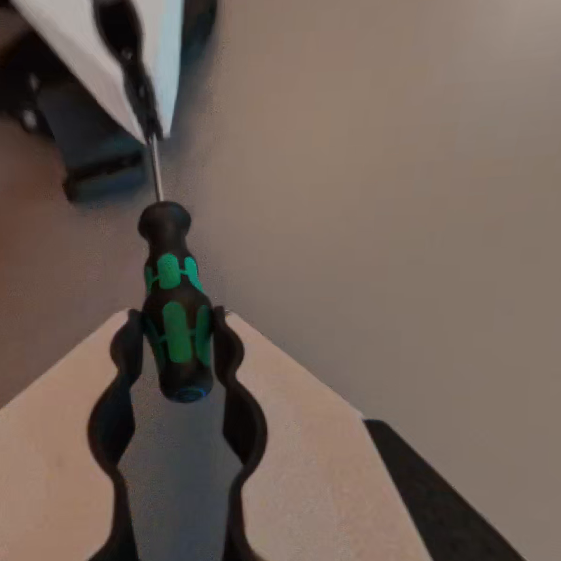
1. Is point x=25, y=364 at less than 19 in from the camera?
yes
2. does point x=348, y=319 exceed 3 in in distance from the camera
yes
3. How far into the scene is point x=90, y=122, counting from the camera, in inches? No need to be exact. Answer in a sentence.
Point x=90, y=122 is at a depth of 9 in.
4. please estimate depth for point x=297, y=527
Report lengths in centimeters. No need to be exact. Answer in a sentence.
The depth of point x=297, y=527 is 7 cm.
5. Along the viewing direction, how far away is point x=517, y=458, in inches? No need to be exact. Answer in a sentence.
Point x=517, y=458 has a depth from the camera of 7 in.
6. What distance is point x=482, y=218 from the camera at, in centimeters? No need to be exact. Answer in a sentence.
The estimated depth of point x=482, y=218 from the camera is 22 cm.
